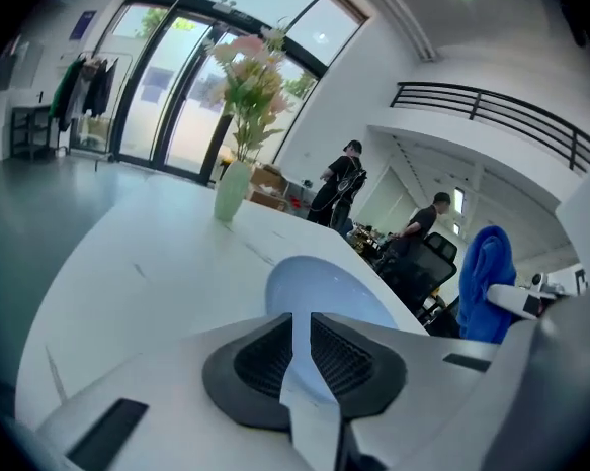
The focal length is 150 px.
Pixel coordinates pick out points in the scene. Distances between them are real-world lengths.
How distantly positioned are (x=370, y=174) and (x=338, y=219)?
198.1 centimetres

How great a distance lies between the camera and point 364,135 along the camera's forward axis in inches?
96.01

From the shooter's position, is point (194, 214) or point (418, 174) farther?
point (418, 174)

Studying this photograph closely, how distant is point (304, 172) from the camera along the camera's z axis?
8.135 ft

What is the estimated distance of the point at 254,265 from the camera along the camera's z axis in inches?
9.83

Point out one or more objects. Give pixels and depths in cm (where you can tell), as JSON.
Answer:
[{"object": "cloth", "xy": [484, 283]}, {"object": "plate", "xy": [328, 293], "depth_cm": 27.3}]

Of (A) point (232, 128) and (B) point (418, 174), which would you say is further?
(B) point (418, 174)

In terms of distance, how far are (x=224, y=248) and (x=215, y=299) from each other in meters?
0.102

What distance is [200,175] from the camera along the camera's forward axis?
7.012ft

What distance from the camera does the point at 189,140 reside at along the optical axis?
1.831 m

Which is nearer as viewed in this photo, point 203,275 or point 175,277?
point 175,277

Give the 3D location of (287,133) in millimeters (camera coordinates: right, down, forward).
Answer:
(-131, -1690, 2275)

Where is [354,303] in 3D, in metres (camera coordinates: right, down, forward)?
(0.117, 0.135, 0.273)

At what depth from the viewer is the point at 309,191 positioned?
2333 millimetres

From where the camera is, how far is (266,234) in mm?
356

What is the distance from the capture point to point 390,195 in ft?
12.690

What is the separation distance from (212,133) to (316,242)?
246.8 cm

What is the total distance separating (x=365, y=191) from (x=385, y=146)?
110.8cm
